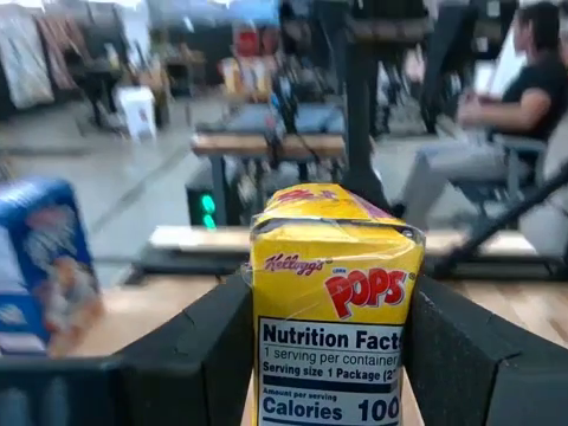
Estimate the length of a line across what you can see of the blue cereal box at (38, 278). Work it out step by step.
True span ≈ 13.0 cm
Edge pixels: (0, 187), (68, 350)
Span in pixels = sqrt((68 - 0)^2 + (350 - 187)^2) = 177 px
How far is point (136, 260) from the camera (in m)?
0.68
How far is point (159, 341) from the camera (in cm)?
6.3
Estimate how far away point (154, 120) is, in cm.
571.8
